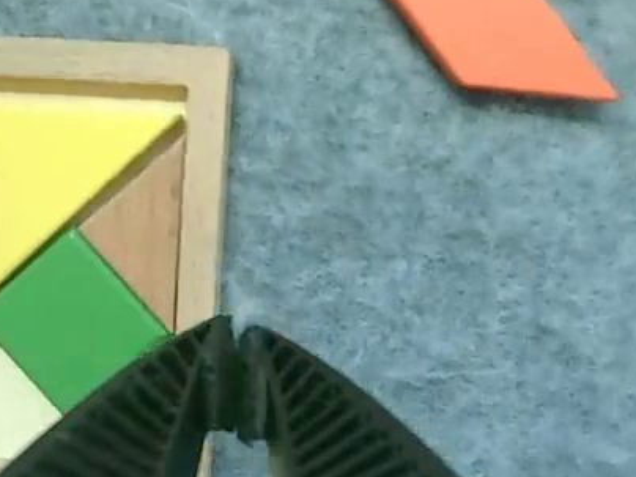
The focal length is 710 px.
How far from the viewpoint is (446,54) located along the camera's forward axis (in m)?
0.160

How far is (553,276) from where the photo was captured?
0.177 m

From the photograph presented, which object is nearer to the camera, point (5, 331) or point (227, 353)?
point (227, 353)

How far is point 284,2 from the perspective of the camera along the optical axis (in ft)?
0.551

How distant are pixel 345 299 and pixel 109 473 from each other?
0.098 meters

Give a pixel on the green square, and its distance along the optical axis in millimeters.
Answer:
(71, 318), 173 millimeters

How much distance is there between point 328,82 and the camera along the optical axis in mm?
170

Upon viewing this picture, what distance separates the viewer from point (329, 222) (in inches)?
6.93

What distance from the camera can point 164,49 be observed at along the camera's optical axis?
162 millimetres

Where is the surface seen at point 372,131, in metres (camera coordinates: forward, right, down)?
(0.171, 0.013, -0.026)

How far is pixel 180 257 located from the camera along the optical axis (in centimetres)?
17.1

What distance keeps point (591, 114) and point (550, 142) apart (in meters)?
0.011

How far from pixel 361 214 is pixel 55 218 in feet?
0.243

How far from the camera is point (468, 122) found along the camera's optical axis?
0.559 feet

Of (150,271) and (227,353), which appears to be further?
(150,271)

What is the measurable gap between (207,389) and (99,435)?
22 millimetres

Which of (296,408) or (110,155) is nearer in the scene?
(296,408)

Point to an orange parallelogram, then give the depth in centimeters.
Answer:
[474,3], 15.8 centimeters

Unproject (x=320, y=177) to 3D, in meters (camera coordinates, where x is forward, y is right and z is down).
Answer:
(0.174, 0.001, -0.015)
